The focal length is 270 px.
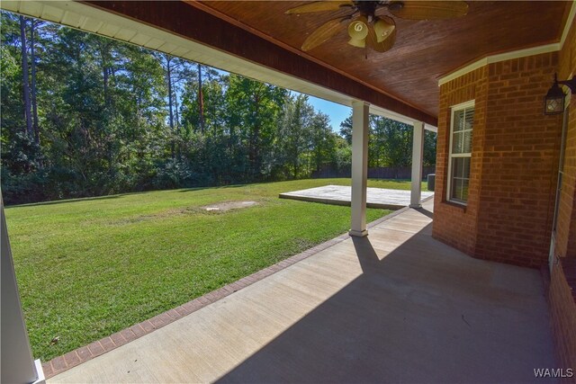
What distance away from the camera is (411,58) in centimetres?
362

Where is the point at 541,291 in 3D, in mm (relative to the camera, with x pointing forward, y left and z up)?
(3082, -2868, -1131)

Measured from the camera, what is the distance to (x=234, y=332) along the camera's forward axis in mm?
2434

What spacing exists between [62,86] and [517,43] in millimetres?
19733

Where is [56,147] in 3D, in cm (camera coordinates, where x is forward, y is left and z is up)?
(1423, 1211, 230)

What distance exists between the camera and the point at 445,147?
4.88 meters

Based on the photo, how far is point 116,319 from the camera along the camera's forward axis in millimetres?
2699

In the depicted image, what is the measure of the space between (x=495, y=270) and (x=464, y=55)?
2.97 metres

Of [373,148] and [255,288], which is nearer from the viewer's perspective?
[255,288]

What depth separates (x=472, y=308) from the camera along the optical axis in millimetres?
2781

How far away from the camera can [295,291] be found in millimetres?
3154

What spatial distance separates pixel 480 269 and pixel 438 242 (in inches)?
47.2

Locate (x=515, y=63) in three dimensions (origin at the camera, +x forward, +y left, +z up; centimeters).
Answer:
(364, -304, 172)

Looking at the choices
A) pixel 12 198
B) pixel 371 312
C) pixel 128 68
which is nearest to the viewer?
pixel 371 312

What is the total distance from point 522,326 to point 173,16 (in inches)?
160

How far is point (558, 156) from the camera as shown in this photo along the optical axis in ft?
11.3

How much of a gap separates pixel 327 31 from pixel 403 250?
11.9 feet

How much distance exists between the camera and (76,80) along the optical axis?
15164 millimetres

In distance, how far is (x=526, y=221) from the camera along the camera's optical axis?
148 inches

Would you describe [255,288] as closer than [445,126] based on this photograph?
Yes

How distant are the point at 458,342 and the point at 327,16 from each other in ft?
10.1

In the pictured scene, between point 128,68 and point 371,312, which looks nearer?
point 371,312

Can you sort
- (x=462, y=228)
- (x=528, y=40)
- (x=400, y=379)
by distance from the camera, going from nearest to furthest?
(x=400, y=379)
(x=528, y=40)
(x=462, y=228)
